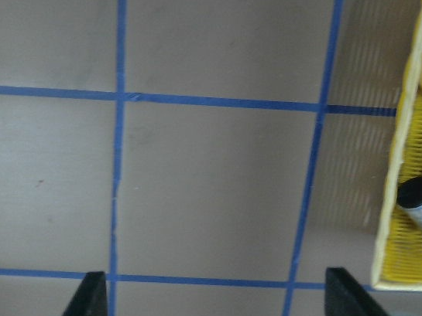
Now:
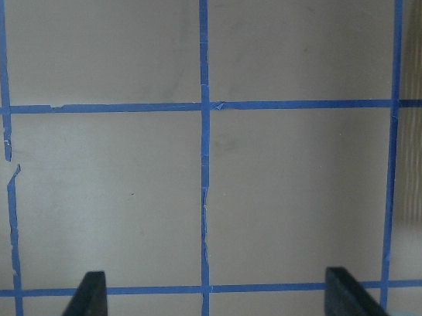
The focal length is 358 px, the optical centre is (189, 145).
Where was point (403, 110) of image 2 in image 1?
[329, 115]
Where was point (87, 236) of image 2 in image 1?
out of view
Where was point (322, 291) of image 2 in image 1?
[229, 287]
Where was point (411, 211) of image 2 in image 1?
[326, 217]
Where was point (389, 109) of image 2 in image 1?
[314, 113]
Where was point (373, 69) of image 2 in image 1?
[301, 71]
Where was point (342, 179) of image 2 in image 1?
[259, 181]
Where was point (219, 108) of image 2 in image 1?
[135, 100]
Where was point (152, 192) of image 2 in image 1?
[61, 180]
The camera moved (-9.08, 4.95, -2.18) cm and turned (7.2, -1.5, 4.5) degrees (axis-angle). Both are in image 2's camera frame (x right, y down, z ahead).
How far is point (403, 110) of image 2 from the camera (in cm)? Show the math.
Same point in image 1: (329, 115)
Lens distortion: small
With the camera's turn undone = (329, 115) rotated by (-7.2, 1.5, -4.5) degrees = (338, 149)
Disparity in x = 338 - 403 = -65 px
Pixels from centre = 338 - 189 = 149 px
Depth = (focal length * move right - pixels from centre * move ahead) / disparity = (358 * (-9.08) - 149 * (-2.18)) / (-65) = (-3250.64 - (-324.82)) / (-65) = -2925.82 / (-65) = 45.0 cm
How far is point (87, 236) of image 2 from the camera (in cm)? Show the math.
Same point in image 1: out of view, so can't triangulate
Depth ≈ 45.6 cm
